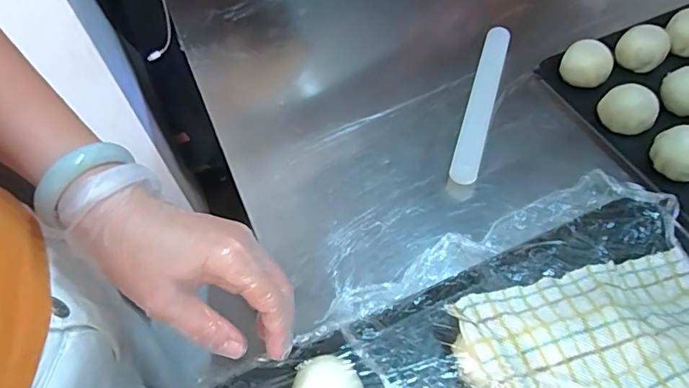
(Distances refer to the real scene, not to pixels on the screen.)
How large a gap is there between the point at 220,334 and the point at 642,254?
35.0 cm

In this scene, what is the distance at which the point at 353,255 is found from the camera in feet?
1.457

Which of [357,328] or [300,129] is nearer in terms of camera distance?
[357,328]

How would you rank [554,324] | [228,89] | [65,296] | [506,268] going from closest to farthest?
[65,296]
[554,324]
[506,268]
[228,89]

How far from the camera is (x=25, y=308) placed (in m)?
0.289

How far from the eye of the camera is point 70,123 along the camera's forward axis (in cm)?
29.7

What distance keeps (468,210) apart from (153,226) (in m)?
0.290

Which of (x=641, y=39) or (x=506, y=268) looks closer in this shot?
(x=506, y=268)

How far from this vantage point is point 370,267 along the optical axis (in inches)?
17.07

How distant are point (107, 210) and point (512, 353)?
281mm

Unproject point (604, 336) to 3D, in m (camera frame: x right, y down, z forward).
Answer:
(0.186, 0.102, 0.352)

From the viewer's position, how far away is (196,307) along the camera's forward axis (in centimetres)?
27.6

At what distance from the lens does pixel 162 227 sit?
27.5cm

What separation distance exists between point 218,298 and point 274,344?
0.422 m

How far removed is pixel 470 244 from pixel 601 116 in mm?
206

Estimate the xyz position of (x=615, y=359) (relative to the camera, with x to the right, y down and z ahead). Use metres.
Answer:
(0.189, 0.115, 0.343)

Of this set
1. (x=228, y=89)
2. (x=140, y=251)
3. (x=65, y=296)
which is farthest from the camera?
(x=228, y=89)

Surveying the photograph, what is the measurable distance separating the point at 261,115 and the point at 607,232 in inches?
24.47

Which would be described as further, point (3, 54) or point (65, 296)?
point (65, 296)

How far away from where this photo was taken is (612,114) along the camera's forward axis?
0.490 meters

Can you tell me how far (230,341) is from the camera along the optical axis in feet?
0.942

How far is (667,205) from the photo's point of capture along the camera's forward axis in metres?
0.429

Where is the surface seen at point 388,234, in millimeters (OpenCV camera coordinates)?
(40, 37, 454)
